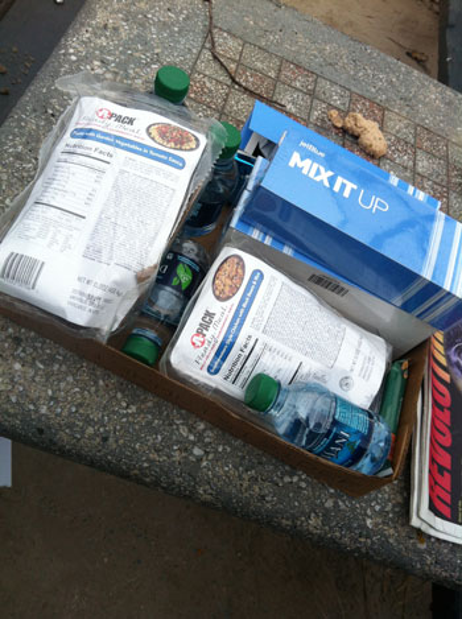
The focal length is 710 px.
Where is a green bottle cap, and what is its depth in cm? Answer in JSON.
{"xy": [143, 346], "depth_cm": 61.3}
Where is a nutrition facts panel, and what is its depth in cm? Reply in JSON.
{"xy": [73, 184], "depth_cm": 60.2}
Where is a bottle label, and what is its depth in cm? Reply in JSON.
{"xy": [343, 436], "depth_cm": 61.9}
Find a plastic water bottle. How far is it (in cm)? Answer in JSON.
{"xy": [322, 423], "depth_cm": 62.4}
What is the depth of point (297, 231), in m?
0.64
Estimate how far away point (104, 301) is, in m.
0.58
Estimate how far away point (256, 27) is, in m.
0.96
